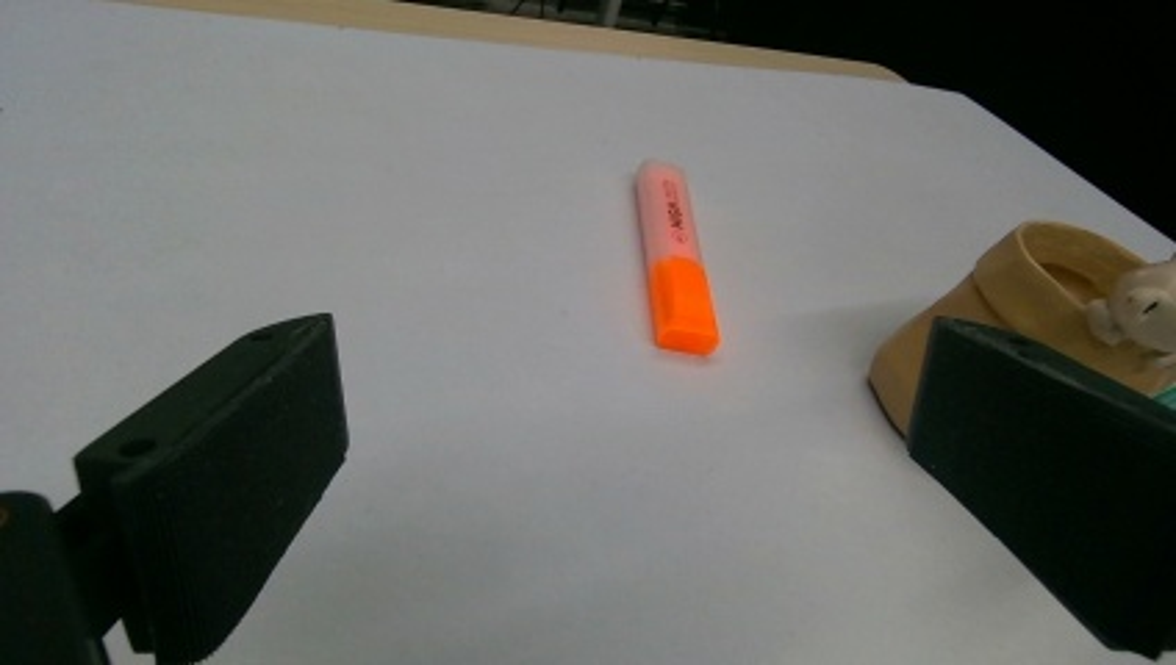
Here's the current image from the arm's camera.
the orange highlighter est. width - 2.3 cm
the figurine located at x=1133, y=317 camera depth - 16.7 cm
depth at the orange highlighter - 24.0 cm
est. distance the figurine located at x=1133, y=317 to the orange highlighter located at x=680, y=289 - 13.8 cm
